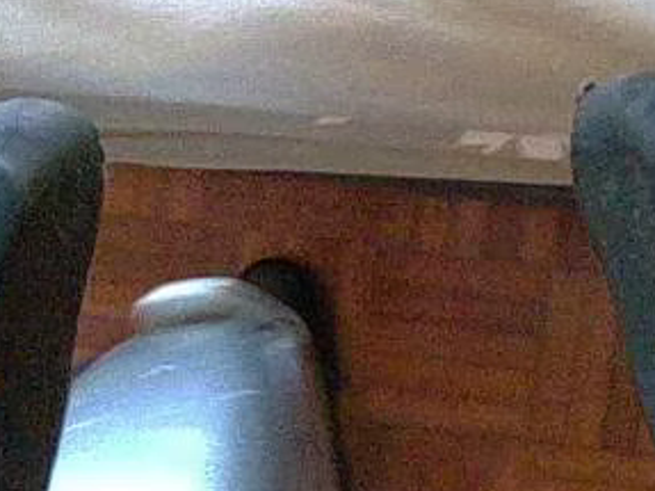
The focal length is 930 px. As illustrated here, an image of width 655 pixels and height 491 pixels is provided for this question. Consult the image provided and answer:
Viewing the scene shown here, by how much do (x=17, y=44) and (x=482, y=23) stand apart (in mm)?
130

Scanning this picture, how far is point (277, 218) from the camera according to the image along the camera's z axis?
25.86 inches

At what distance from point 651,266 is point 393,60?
0.604 ft

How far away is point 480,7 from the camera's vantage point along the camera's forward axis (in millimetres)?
237

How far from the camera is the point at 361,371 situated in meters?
0.664

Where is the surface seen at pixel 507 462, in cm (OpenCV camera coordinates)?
(13.0, 15.6, 66.3)

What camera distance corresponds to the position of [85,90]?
10.87 inches

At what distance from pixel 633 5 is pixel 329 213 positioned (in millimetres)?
429

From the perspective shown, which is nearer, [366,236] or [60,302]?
[60,302]

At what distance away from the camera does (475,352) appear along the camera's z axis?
2.152 feet

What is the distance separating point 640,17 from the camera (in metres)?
0.232

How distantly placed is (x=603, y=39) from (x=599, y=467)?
1.584 ft

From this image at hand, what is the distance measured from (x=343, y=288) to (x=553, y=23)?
0.432 meters

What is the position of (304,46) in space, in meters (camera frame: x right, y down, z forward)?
(-0.006, -0.056, 0.257)

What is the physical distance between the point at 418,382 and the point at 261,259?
0.143m

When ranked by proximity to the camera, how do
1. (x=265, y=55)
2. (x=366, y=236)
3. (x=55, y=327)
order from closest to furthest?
1. (x=55, y=327)
2. (x=265, y=55)
3. (x=366, y=236)

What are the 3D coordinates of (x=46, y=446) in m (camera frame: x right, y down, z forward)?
(-0.023, 0.017, 0.077)

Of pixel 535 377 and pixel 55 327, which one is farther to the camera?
pixel 535 377

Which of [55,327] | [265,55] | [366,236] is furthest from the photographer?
[366,236]

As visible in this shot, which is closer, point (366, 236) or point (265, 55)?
point (265, 55)

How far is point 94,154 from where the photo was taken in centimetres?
9.8

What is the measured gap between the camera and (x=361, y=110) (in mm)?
288

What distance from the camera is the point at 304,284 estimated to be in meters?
0.657
